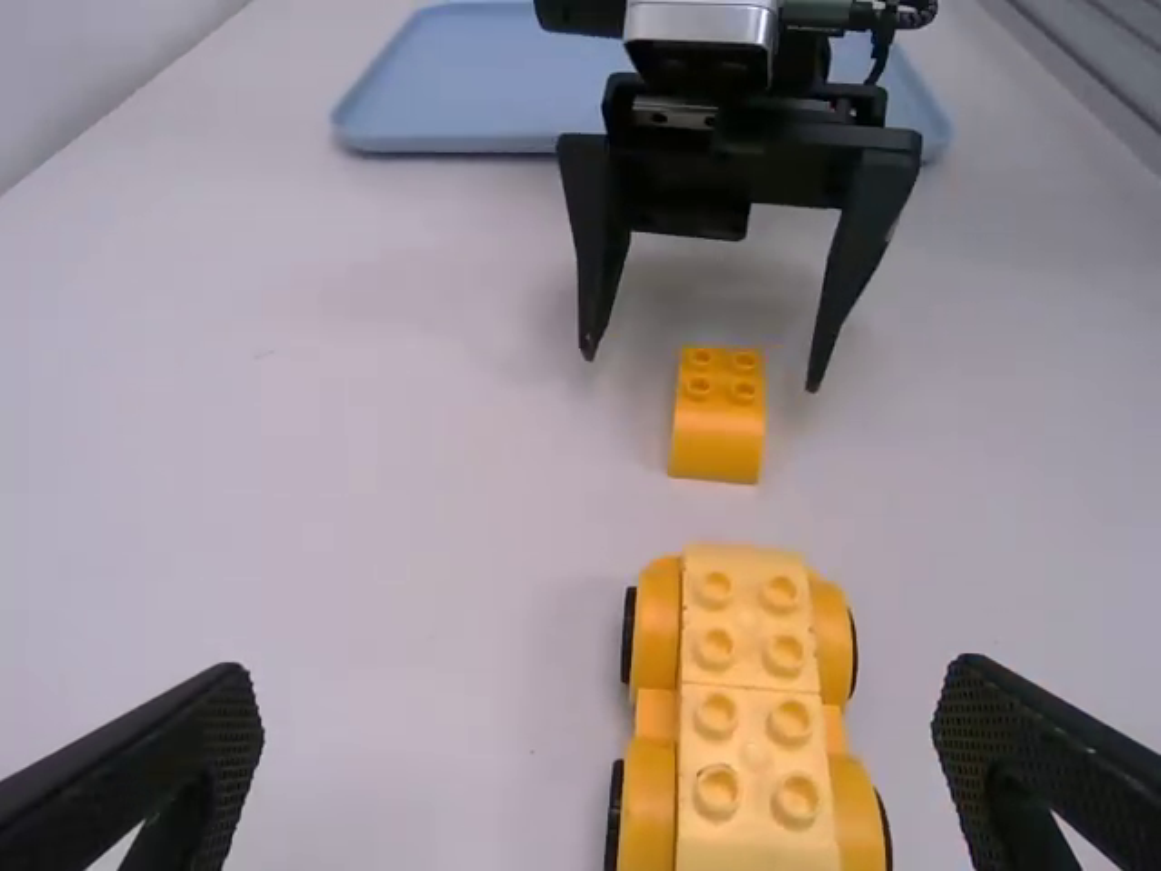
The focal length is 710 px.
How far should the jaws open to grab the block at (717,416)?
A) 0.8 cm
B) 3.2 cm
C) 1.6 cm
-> B
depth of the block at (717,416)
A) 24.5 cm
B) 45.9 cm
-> A
